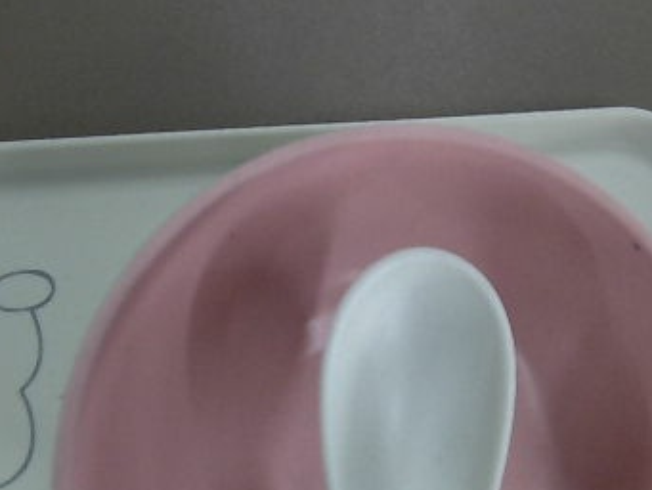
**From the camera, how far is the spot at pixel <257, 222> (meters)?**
The spot at pixel <257, 222> sits about 0.187 meters away.

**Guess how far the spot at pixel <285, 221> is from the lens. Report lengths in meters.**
It's 0.192 meters away.

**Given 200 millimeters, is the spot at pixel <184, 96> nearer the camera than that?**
No.

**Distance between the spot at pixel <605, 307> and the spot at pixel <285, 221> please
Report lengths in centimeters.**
7.5 centimeters or so.

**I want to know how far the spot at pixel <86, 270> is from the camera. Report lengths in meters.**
It's roughly 0.266 meters from the lens.

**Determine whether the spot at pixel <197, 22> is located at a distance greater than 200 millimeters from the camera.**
Yes.

